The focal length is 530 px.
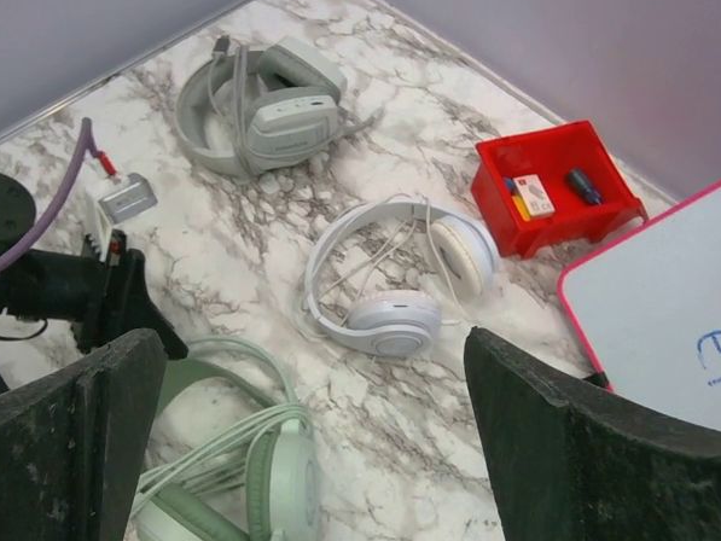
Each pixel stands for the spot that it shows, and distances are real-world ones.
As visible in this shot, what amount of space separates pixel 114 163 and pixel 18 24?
8.21 inches

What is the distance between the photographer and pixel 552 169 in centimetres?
65.9

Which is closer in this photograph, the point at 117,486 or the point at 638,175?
the point at 117,486

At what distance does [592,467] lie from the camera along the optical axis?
7.9cm

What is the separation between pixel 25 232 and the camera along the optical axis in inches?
13.21

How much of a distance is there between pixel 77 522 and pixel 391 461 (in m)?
0.437

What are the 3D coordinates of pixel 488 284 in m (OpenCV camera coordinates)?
(0.129, 0.014, 0.542)

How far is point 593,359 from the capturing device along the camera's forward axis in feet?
1.763

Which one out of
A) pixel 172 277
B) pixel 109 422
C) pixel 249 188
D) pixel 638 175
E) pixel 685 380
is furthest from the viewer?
pixel 638 175

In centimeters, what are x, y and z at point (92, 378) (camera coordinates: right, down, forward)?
(-5.4, 2.2, 10.3)

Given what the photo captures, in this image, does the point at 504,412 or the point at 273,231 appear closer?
the point at 504,412

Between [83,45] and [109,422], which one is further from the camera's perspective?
[83,45]

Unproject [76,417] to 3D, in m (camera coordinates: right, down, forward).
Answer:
(-0.054, 0.028, 0.096)

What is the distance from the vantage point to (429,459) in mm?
507

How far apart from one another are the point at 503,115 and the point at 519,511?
682mm

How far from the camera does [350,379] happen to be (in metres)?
0.539

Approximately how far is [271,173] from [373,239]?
0.157 m

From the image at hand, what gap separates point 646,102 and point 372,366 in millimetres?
445

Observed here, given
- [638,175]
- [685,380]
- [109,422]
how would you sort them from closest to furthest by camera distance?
[109,422], [685,380], [638,175]

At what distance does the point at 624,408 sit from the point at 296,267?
51.9cm

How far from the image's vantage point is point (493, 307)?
58.5cm

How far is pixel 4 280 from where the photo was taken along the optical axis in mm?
367

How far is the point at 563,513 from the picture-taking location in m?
0.088
